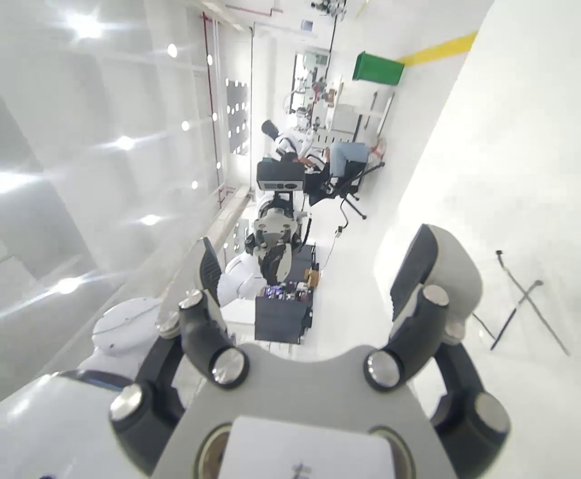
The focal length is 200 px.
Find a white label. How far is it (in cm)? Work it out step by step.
Location: (263, 448)
Edges: (226, 447), (390, 447)
Apparent span = 390 - 226 = 164 px
Real span ≈ 3.7 cm
Distance = focal length * real span / apparent span = 200 * 3.7 / 164 = 4.5 cm
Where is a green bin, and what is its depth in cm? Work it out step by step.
Location: (372, 69)
Edges: (355, 64), (399, 78)
Apparent span = sqrt((399 - 355)^2 + (78 - 64)^2) = 46 px
Real span ≈ 50.0 cm
Distance = focal length * real span / apparent span = 200 * 50.0 / 46 = 217.4 cm
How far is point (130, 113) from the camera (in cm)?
391.7
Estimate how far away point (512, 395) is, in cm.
20.5
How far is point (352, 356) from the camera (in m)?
0.061
